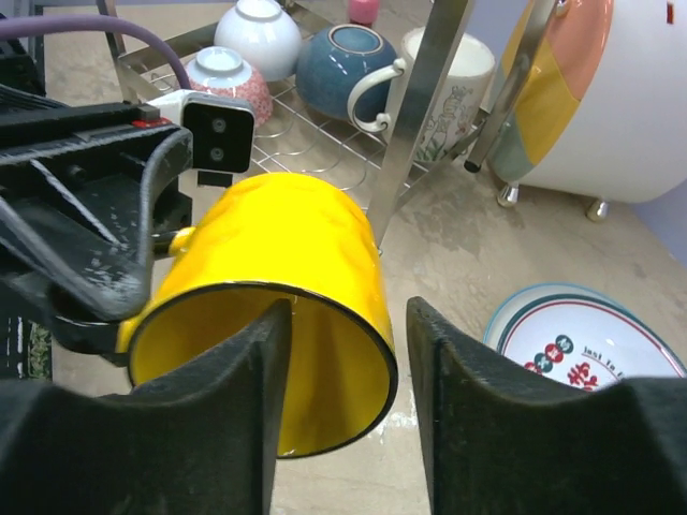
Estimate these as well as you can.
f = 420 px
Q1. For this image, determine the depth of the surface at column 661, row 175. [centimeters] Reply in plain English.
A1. That's 45.3 cm.

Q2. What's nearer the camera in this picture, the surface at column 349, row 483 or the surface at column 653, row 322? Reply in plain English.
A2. I'd say the surface at column 349, row 483.

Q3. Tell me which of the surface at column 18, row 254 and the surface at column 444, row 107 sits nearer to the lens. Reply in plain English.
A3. That's the surface at column 18, row 254.

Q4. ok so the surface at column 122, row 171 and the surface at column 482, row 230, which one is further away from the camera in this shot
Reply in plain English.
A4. My answer is the surface at column 482, row 230.

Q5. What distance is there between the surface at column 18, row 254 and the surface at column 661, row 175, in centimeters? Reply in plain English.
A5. The distance is about 55.6 cm.

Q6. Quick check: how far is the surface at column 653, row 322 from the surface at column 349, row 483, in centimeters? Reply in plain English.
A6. Roughly 38.6 cm.

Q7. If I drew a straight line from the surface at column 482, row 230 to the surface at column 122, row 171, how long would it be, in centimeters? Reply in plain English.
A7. About 41.9 cm apart.

